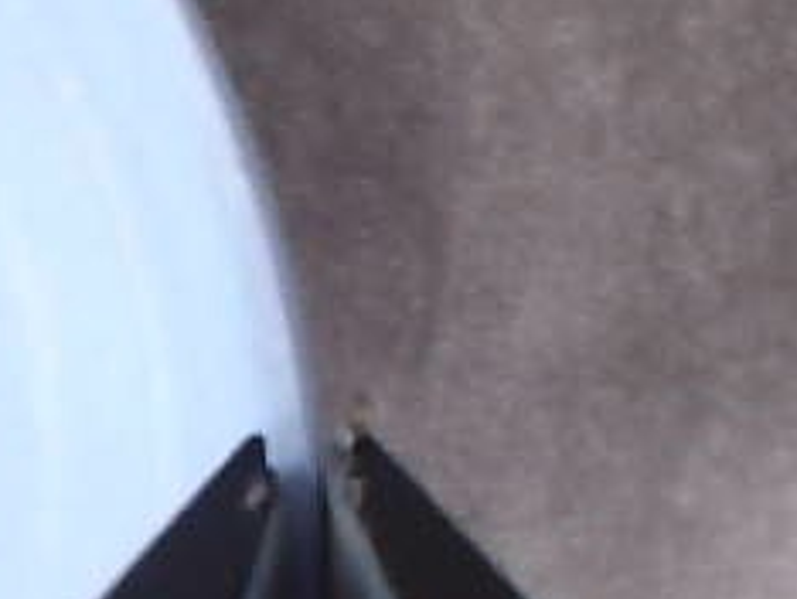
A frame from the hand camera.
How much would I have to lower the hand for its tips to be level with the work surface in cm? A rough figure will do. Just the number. 12
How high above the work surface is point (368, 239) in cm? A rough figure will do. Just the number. 0
